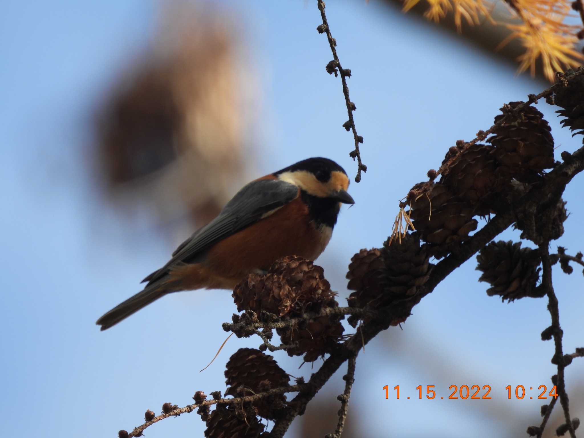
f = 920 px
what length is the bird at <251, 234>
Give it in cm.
13.2cm
